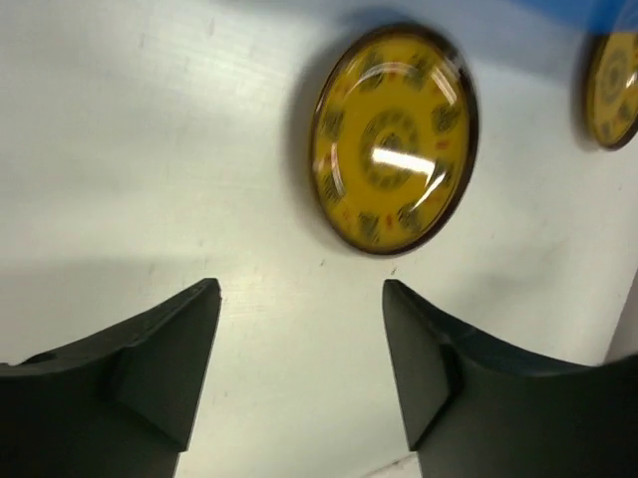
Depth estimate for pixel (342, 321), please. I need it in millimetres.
approx. 293 mm

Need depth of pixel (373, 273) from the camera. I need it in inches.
approx. 11.7 in

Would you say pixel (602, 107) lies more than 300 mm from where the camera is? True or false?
true

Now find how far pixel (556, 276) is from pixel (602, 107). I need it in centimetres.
approx. 19.4 cm

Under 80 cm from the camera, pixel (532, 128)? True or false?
true

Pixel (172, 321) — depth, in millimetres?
approx. 100 mm

